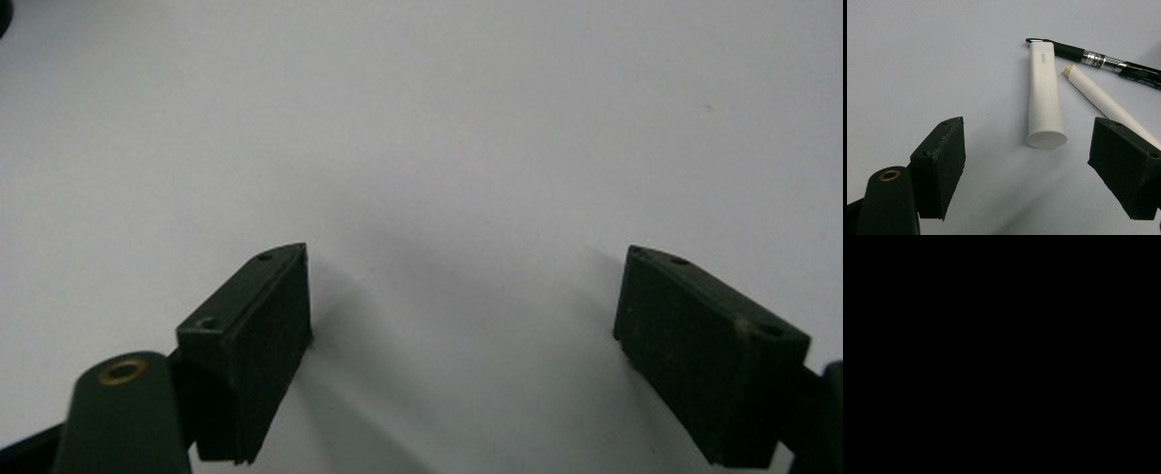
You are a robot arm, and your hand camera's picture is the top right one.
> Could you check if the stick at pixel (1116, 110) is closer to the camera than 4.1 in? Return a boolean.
False
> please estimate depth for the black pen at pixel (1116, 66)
~7.1 in.
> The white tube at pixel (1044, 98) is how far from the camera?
~5.8 in.
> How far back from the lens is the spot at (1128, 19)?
~8.9 in.
